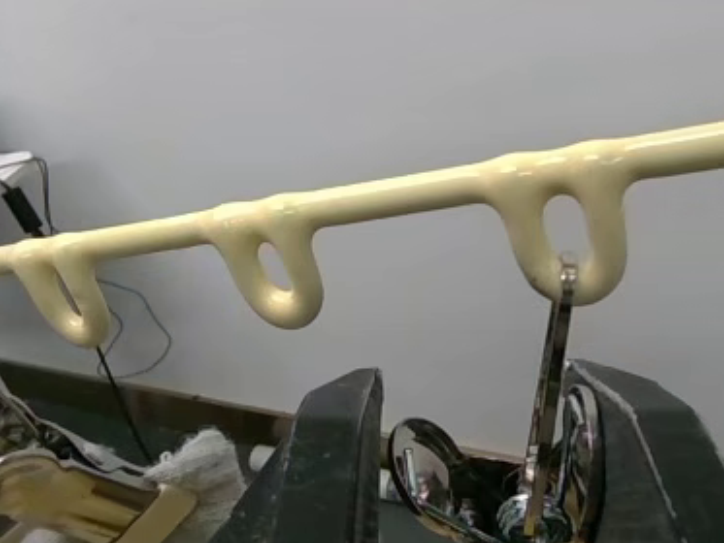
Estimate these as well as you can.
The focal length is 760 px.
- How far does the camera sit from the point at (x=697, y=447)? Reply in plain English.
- From the viewpoint of this photo, the point at (x=697, y=447) is 72 millimeters away.
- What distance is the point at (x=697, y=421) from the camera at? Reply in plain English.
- The range from the camera to the point at (x=697, y=421) is 76 millimeters.
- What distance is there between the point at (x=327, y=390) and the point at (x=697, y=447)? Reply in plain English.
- The distance separating the point at (x=327, y=390) and the point at (x=697, y=447) is roughly 41 millimeters.
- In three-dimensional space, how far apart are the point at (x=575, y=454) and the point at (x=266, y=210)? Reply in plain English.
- Measured point to point, the point at (x=575, y=454) and the point at (x=266, y=210) are 55 millimeters apart.
